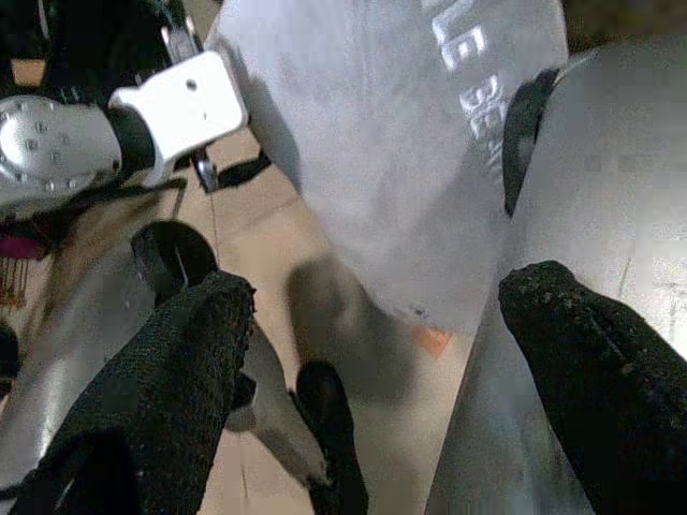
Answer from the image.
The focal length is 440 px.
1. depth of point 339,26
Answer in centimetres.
Measured from the camera, point 339,26 is 22.8 centimeters away.
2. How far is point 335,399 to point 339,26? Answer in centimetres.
The estimated distance from point 339,26 to point 335,399 is 43.8 centimeters.
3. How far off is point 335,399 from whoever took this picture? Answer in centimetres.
The distance between the camera and point 335,399 comes out to 54.7 centimeters.
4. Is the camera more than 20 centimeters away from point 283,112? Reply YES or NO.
YES
